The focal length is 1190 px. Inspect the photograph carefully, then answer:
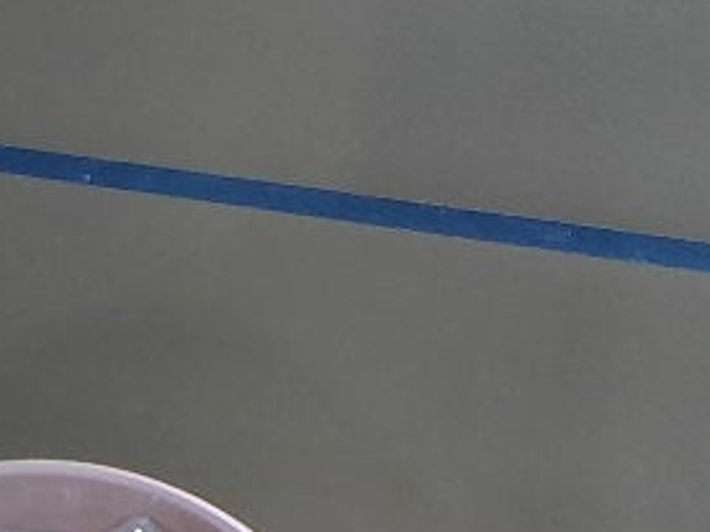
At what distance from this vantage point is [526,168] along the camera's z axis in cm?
40.8

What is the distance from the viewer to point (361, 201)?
0.42m

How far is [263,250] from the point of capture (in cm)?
42.1

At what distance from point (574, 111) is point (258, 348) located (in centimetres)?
13.6

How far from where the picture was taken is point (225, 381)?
0.42 metres

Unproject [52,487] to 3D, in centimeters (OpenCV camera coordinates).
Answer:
(-8.3, 6.0, 35.0)

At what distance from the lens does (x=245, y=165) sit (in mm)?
427

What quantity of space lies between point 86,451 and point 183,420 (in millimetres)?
35

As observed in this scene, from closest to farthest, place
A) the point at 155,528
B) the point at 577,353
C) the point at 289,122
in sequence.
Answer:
the point at 155,528, the point at 577,353, the point at 289,122

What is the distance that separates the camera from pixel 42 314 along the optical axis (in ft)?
1.42

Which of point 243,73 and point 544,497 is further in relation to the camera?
point 243,73

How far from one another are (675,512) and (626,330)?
60mm

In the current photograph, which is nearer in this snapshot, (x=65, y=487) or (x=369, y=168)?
(x=65, y=487)

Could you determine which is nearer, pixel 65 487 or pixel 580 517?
pixel 65 487

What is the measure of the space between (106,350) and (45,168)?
7.0 centimetres

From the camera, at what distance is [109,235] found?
1.419 feet

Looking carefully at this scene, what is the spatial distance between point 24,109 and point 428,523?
20.6 cm

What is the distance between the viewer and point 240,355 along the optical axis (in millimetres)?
418

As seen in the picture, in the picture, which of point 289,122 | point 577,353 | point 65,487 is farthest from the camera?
point 289,122

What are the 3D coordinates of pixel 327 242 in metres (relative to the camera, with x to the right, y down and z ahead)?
(-0.009, -0.008, 0.417)

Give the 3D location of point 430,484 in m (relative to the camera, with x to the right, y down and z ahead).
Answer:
(0.025, 0.072, 0.400)

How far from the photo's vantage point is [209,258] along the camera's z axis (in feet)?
1.39

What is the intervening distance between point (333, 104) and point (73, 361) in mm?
125
